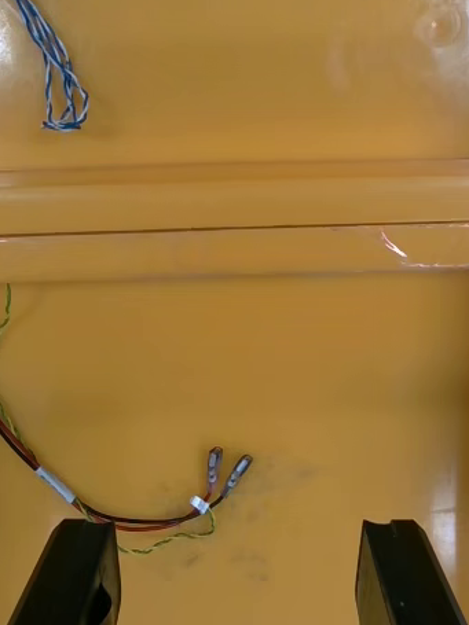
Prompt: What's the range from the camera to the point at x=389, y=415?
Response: The depth is 10 inches.

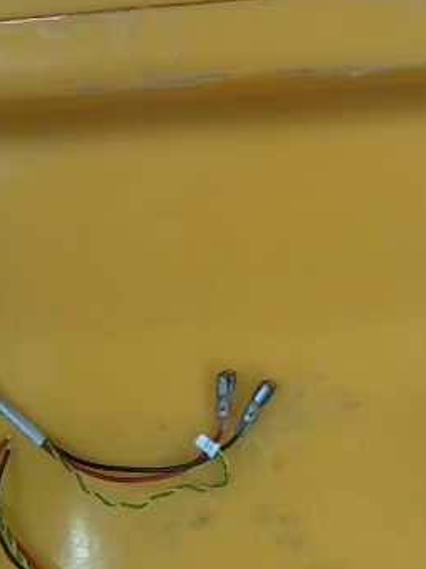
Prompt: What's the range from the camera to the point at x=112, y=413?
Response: The depth is 10 inches.

